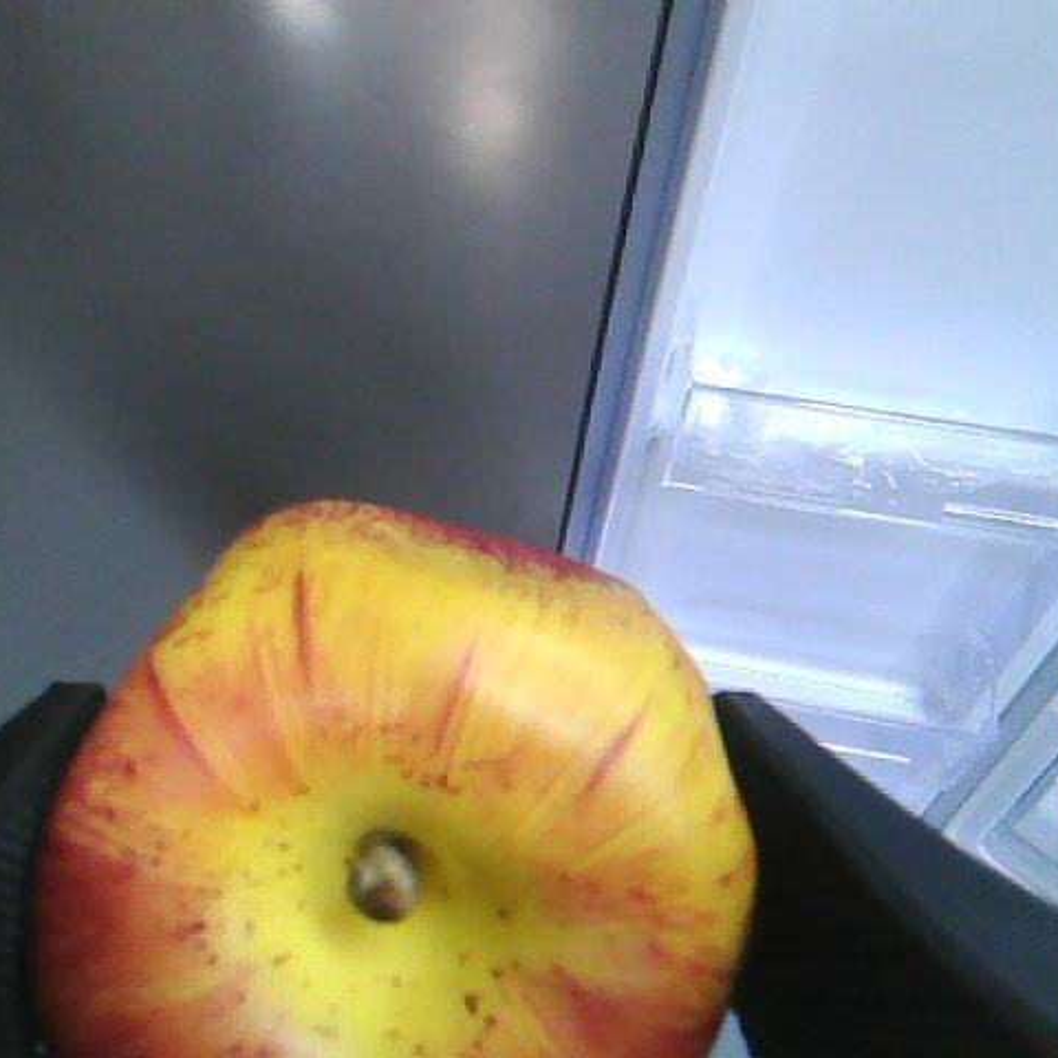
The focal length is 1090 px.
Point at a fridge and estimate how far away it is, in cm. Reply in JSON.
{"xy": [849, 446], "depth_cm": 62.3}
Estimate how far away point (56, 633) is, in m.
1.08
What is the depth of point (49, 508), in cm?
109.4
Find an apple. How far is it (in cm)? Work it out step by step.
Pixel: (400, 803)
Edge pixels: (65, 779), (730, 779)
Size in the image = 730 - 65 = 665 px
Real size ≈ 6.0 cm
Distance from the camera = focal length × real size / size in the image = 1090 × 6.0 / 665 = 9.8 cm
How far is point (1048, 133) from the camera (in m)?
0.54
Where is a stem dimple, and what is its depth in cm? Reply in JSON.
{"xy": [384, 871], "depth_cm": 9.5}
